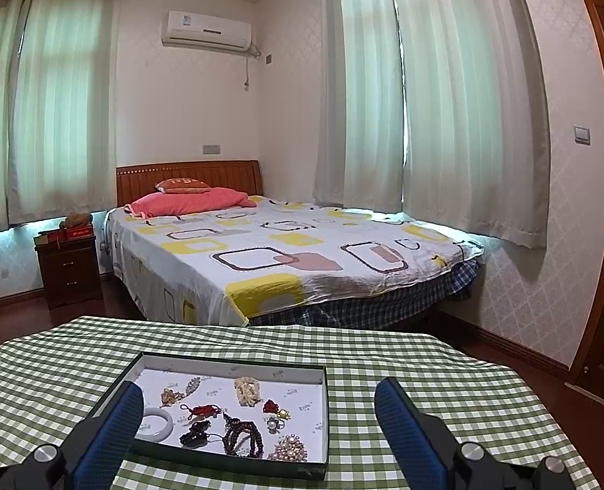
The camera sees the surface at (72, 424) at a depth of 347 mm.
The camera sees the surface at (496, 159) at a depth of 1437 mm.
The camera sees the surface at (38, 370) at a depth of 460 mm.
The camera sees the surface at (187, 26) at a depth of 2364 mm.
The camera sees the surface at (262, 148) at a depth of 3148 mm.
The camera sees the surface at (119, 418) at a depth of 79 mm.
